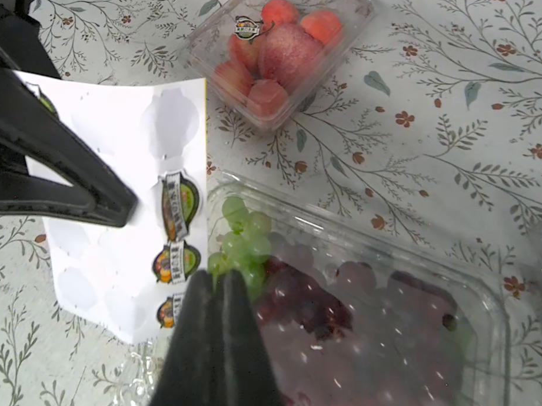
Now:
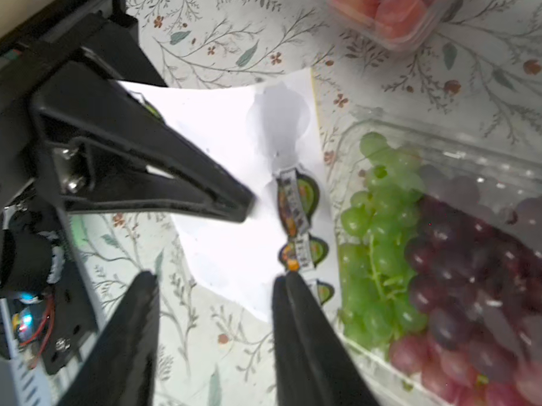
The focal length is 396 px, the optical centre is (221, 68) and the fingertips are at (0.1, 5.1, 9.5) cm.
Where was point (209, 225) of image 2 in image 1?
[86, 232]
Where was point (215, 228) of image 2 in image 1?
[91, 237]
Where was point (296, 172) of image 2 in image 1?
[180, 177]
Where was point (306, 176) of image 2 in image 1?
[190, 182]
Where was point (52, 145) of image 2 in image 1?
out of view
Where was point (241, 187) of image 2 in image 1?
[126, 190]
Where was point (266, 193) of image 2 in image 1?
[150, 195]
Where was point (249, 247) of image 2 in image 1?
[123, 259]
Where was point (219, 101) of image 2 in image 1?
[117, 98]
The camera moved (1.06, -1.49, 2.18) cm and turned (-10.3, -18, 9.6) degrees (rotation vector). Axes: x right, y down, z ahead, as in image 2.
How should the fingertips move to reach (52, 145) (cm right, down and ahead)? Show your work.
In image 1: out of view, so can't triangulate
Depth by eye ≈ 13.5 cm
Right of the camera ≈ -5.8 cm
Down from the camera ≈ 2.4 cm
Offset = (right, down, depth) - fingertips = (-5.8, 2.4, 13.5) - (0.1, 5.1, 9.5) = (-5.9, -2.7, 4.0) cm
If I closed now, would that point be between the fingertips? no
